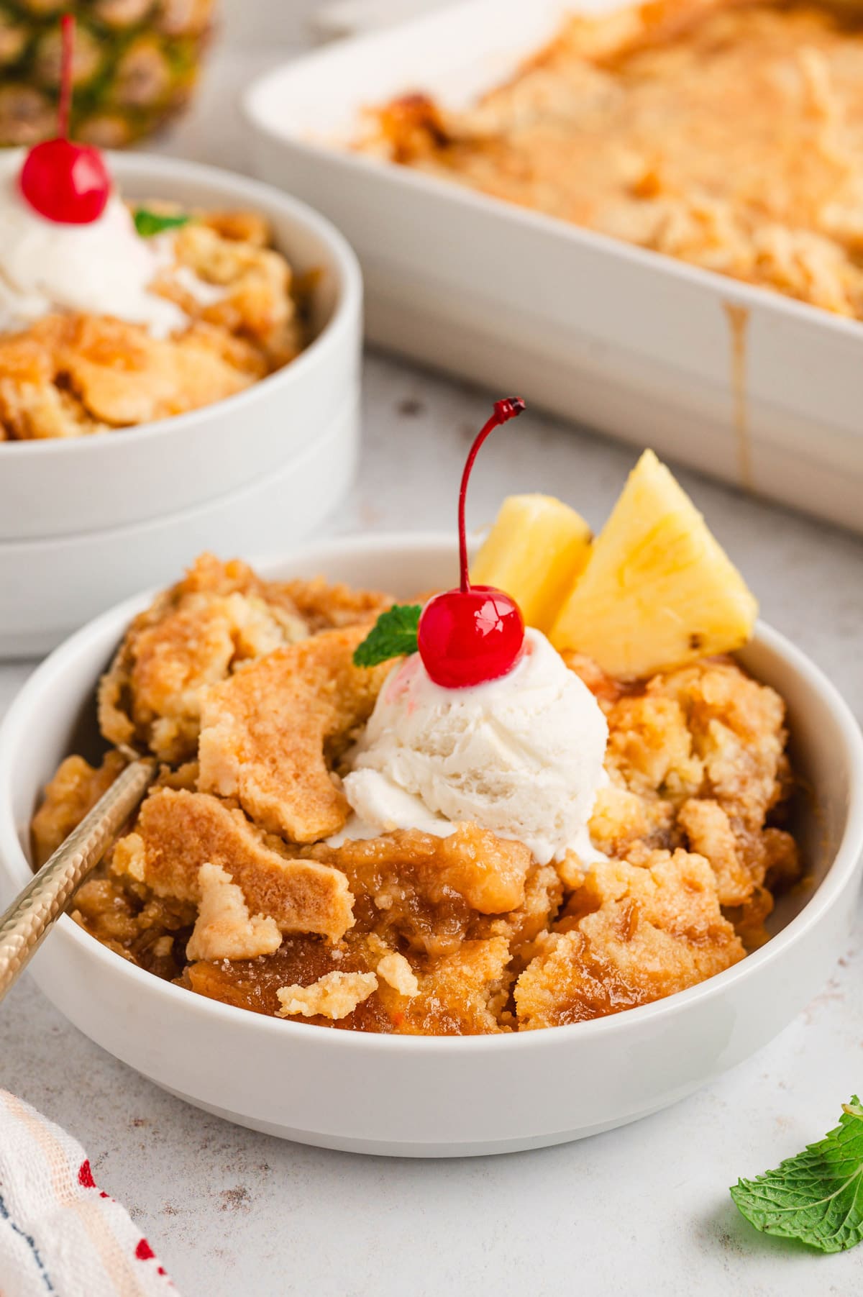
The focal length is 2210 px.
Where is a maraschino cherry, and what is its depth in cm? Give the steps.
Location: (473, 610)
Opposite edges: (463, 688), (496, 402)
Size in the image = √((496 - 463)² + (688 - 402)²) = 288 px
True size ≈ 5.1 cm
Distance = focal length · true size / size in the image = 2210 · 5.1 / 288 = 39.1 cm
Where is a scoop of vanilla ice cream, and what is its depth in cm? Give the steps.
Location: (485, 757)
Opposite edges: (352, 764), (604, 749)
Size in the image = √((604 - 352)² + (764 - 749)²) = 252 px
True size ≈ 4.6 cm
Distance = focal length · true size / size in the image = 2210 · 4.6 / 252 = 40.3 cm
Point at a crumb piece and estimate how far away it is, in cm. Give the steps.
Location: (239, 854)
Opposite edges: (135, 825), (352, 913)
Size in the image = √((352 - 135)² + (913 - 825)²) = 234 px
True size ≈ 4.3 cm
Distance = focal length · true size / size in the image = 2210 · 4.3 / 234 = 40.6 cm
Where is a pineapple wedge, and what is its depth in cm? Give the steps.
Location: (654, 585)
Opposite edges: (639, 676), (670, 473)
Size in the image = √((670 - 639)² + (676 - 473)²) = 205 px
True size ≈ 4.1 cm
Distance = focal length · true size / size in the image = 2210 · 4.1 / 205 = 44.2 cm
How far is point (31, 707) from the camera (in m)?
0.439
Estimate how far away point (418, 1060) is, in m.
0.366
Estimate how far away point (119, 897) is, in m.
0.407
